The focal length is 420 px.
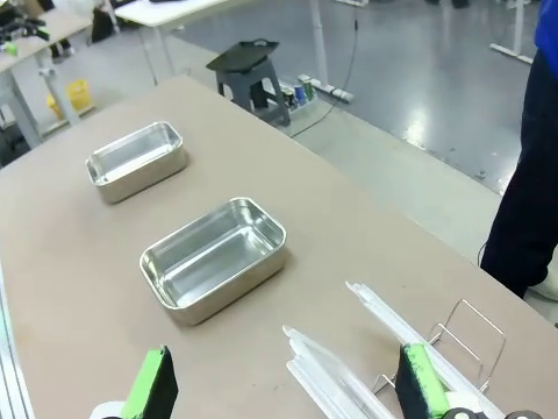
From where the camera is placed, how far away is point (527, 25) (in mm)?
3153

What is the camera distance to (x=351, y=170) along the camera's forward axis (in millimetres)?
2126

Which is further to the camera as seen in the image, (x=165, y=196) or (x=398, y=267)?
(x=165, y=196)

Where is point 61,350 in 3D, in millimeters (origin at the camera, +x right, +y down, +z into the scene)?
(-310, 200, 522)

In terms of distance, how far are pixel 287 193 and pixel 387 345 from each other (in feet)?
1.000

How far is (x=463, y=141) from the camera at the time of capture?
215.7cm

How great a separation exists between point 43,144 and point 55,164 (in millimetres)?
143

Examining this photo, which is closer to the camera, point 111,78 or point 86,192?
point 86,192

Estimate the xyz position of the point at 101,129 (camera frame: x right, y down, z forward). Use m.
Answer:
(-0.433, -0.199, 0.963)

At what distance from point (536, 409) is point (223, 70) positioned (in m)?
2.115

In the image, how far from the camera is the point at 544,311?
132.5 cm

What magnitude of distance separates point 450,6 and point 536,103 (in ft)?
12.394

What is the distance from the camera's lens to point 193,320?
1.695ft

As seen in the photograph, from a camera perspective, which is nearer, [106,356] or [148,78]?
[106,356]

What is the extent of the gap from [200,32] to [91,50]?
1.460 m

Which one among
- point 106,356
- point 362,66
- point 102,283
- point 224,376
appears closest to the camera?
point 224,376

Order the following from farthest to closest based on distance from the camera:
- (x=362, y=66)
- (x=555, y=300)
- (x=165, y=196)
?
(x=362, y=66) > (x=555, y=300) > (x=165, y=196)

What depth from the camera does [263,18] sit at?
12.889 ft

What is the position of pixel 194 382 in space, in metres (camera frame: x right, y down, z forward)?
(-0.099, 0.205, 0.466)

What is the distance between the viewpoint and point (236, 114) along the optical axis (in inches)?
35.20

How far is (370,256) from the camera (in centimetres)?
56.5

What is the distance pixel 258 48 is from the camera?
2.275 meters

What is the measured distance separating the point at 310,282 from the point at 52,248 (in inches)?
18.46
